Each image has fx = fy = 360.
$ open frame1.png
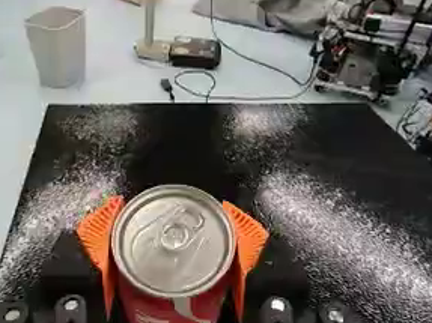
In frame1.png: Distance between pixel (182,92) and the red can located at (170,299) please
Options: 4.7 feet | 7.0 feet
7.0 feet
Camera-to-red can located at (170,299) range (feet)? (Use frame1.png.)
0.5 feet
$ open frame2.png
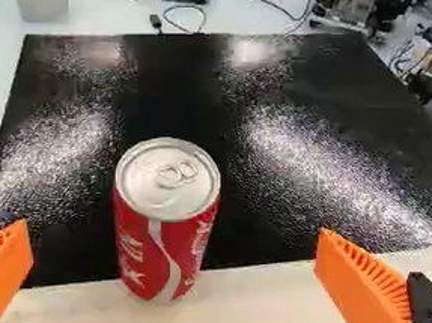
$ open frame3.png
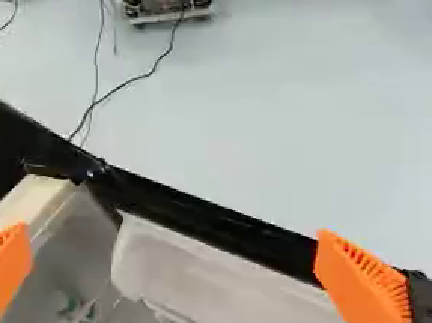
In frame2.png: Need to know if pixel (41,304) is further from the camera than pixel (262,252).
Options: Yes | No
No
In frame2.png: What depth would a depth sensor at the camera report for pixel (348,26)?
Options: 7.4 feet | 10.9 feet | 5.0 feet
7.4 feet
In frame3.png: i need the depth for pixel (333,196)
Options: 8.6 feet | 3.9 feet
3.9 feet
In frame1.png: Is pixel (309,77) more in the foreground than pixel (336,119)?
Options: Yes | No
No
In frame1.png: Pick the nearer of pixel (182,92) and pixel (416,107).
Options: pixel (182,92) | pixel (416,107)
pixel (416,107)
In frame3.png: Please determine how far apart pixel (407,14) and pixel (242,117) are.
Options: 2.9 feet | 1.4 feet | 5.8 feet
2.9 feet
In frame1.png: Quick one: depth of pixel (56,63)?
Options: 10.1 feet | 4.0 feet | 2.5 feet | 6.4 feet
6.4 feet
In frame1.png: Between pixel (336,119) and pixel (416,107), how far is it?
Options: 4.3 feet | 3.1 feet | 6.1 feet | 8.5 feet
4.3 feet
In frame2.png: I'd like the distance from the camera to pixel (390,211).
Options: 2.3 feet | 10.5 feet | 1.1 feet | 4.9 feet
1.1 feet
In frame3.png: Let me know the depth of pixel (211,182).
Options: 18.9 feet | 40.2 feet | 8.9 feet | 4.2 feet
4.2 feet
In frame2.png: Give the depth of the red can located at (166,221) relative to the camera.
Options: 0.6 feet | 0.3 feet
0.6 feet
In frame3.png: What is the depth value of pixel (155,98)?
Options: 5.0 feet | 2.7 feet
5.0 feet
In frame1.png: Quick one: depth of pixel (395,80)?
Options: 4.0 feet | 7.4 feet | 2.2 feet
7.4 feet
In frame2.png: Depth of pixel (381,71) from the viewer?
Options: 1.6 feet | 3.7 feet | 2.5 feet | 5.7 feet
1.6 feet
